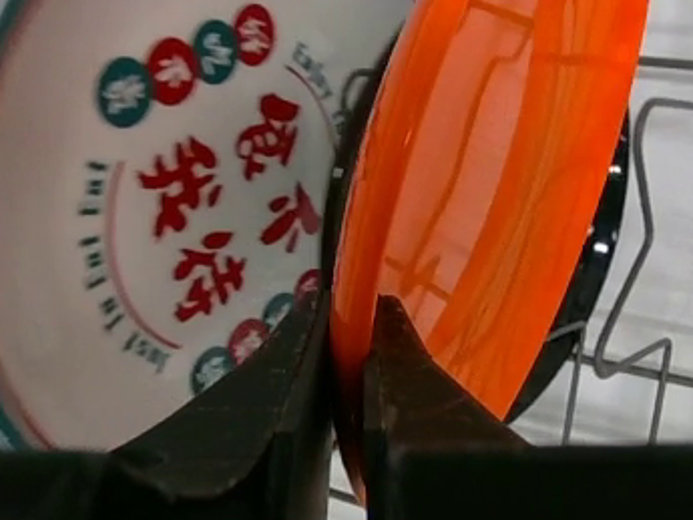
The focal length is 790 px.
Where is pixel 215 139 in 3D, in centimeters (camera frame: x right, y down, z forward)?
(-3.8, -3.6, 23.2)

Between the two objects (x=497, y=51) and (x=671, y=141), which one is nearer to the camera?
(x=497, y=51)

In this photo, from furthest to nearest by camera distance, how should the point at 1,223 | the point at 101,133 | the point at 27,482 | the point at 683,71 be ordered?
the point at 683,71, the point at 101,133, the point at 1,223, the point at 27,482

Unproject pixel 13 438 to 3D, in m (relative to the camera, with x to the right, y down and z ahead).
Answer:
(-0.076, 0.041, 0.184)

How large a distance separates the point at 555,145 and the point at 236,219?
10.2 cm

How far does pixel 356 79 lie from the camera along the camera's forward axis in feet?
0.89

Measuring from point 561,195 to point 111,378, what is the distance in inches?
5.14

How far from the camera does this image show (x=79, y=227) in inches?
7.98

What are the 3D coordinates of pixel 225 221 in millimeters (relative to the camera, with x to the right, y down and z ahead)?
(-37, -12, 243)

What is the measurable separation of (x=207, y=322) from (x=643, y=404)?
0.17 meters

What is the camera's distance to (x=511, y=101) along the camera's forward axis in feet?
0.59

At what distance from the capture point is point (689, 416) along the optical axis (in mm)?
295

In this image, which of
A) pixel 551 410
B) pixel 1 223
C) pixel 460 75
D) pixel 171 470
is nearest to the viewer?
pixel 171 470

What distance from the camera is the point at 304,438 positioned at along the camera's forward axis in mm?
88

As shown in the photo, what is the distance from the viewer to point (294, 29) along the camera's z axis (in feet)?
0.81

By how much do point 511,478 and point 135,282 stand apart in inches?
7.81

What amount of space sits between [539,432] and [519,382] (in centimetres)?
12.0

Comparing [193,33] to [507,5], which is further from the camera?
[193,33]

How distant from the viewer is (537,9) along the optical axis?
0.17 m

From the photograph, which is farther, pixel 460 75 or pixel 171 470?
pixel 460 75

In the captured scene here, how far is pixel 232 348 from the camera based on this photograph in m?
0.26

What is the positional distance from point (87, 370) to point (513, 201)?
0.389 ft

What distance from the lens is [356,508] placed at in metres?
0.04
